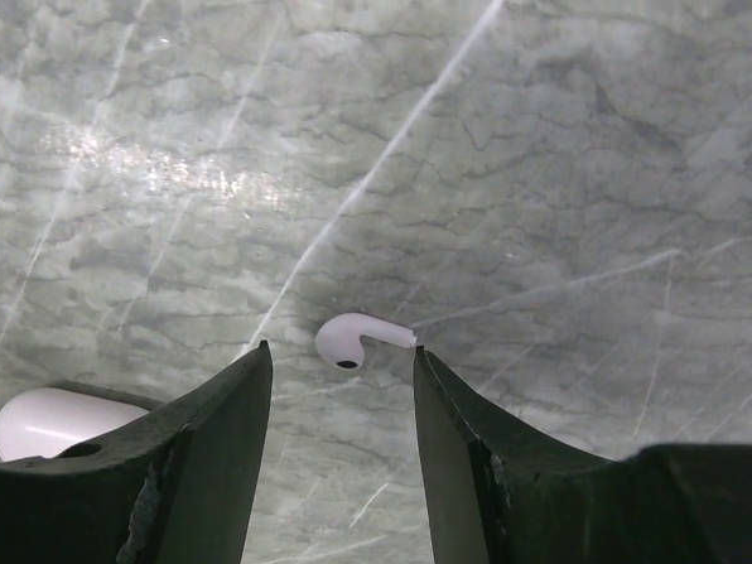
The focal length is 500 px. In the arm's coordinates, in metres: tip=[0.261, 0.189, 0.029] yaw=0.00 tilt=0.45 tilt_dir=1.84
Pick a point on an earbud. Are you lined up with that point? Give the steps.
Earbud: at (338, 343)
Going straight down, the gripper lands at: (349, 331)
Gap right in the image ≈ -0.004 m
Gap up in the image ≈ -0.005 m
Image right, in the arm's axes = (cos(yaw), sin(yaw)) = (cos(0.00), sin(0.00)) = (1.000, 0.000)
Image up, in the arm's axes = (-sin(yaw), cos(yaw)) = (0.000, 1.000)
Move = gap right · image right + gap up · image up = -0.004 · (1.000, 0.000) + (-0.005) · (0.000, 1.000) = (-0.004, -0.005) m
Target = tip + move = (0.261, 0.189) + (-0.004, -0.005) = (0.257, 0.184) m
Distance to move = √((-0.004)² + (-0.005)²) = 0.006 m
Lined up (within 0.02 m)? 0.006 < 0.02, so yes
